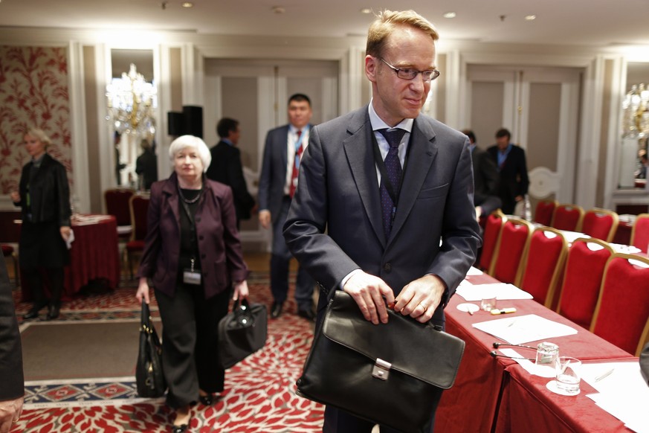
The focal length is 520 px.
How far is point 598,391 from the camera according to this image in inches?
59.9

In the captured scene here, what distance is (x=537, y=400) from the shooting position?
1.55 m

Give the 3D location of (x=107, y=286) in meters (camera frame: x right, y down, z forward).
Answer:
(-2.27, 0.73, 5.48)

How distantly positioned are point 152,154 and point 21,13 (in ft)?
7.07

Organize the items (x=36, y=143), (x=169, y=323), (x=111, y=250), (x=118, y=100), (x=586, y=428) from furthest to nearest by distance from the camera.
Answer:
(x=118, y=100)
(x=111, y=250)
(x=36, y=143)
(x=169, y=323)
(x=586, y=428)

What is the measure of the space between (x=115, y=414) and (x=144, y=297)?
2.50 ft

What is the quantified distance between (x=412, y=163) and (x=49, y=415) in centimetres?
260

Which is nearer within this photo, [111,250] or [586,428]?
[586,428]

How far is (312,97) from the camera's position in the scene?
24.6 feet

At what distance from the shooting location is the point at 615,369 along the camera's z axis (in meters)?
1.67

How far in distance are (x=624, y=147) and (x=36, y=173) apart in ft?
25.9

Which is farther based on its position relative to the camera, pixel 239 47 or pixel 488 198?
pixel 239 47

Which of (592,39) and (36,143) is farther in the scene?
(592,39)

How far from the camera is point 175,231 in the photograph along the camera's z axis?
8.71ft

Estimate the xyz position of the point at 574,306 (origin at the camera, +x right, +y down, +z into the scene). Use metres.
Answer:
(1.34, 0.48, 2.80)

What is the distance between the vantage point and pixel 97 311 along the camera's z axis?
481cm

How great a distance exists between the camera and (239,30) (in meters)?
6.72

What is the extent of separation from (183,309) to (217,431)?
0.65 meters

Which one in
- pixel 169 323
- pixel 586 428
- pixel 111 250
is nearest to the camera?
pixel 586 428

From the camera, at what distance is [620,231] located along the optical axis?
5.02 m

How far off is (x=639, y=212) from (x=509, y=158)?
2793mm

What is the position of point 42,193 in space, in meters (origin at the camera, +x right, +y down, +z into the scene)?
(-2.35, -0.19, 4.37)

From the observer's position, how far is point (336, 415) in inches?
58.1
